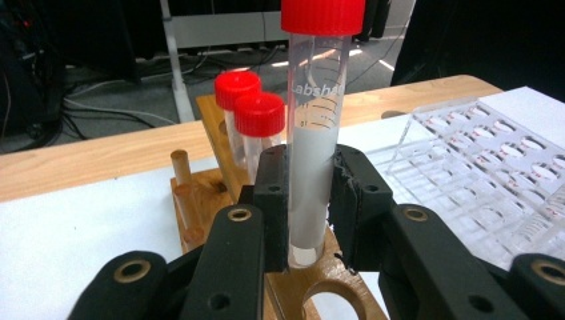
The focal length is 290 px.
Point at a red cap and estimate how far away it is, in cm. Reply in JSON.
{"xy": [311, 16], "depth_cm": 6.2}
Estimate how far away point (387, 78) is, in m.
1.919
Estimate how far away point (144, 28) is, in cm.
178.1
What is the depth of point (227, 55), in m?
2.013
